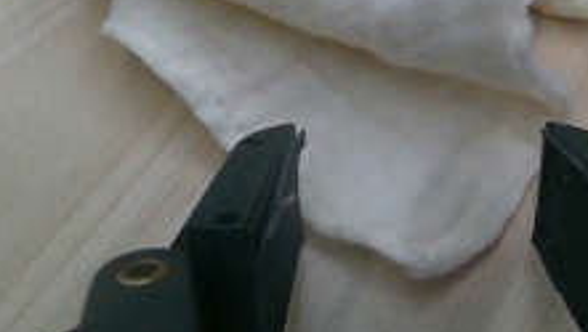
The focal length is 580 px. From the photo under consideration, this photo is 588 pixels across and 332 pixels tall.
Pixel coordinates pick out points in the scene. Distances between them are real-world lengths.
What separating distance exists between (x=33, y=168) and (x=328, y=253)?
63mm

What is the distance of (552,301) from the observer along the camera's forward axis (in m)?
0.109

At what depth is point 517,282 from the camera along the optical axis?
111 millimetres

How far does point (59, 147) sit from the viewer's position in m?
0.127

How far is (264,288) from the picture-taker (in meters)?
0.075

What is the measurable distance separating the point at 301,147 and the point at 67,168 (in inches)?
2.15

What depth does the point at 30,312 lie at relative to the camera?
0.111 m

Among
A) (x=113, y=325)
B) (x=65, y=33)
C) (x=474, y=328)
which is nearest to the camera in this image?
(x=113, y=325)

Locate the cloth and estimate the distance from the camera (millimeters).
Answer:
(387,173), 102 millimeters

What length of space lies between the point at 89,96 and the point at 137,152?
0.019 m

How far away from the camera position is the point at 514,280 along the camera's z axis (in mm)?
111

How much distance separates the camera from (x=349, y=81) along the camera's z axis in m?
0.110

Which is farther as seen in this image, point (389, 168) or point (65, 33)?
point (65, 33)

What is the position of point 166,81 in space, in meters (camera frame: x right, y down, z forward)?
(-0.026, -0.018, 0.124)

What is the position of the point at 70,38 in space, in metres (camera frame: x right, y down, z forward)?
(-0.052, -0.030, 0.141)

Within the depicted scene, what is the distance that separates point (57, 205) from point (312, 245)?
0.052 m

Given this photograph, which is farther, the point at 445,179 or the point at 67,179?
the point at 67,179

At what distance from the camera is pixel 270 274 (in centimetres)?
7.8
